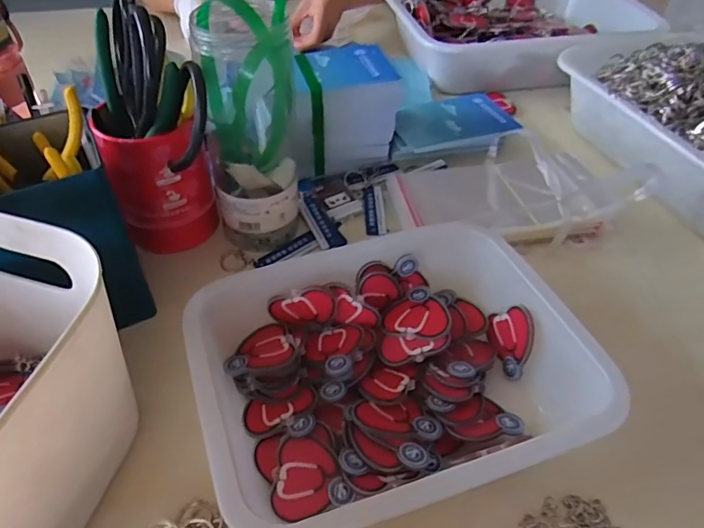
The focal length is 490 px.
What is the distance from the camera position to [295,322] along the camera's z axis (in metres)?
0.38

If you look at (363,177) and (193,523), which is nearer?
(193,523)

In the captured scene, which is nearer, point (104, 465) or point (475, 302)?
point (104, 465)

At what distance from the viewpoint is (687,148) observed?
470 mm

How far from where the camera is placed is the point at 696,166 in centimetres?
46.1

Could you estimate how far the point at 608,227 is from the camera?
19.65 inches

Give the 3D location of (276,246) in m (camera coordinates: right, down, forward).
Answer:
(-0.072, -0.017, 0.457)

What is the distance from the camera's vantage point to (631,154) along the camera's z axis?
21.25 inches

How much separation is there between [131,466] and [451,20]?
66.1 cm

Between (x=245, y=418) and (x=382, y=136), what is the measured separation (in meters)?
0.32

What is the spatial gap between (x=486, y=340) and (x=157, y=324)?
26.7cm

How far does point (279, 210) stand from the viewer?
0.43m

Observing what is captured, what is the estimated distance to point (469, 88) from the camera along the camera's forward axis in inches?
26.18

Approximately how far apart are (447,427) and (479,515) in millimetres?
54

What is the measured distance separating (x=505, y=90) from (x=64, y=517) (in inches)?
25.80

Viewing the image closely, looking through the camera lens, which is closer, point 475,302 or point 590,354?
point 590,354

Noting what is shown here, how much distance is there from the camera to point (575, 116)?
0.61 metres

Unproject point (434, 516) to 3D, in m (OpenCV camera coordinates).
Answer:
(0.050, 0.156, 0.309)

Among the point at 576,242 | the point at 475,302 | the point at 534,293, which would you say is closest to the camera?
the point at 534,293

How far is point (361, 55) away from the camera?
0.51m

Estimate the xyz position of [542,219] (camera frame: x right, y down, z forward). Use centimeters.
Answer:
(17.2, -4.0, 46.0)

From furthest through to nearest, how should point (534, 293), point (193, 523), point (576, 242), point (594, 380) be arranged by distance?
point (576, 242) > point (534, 293) > point (594, 380) > point (193, 523)

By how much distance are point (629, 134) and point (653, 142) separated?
3.1cm
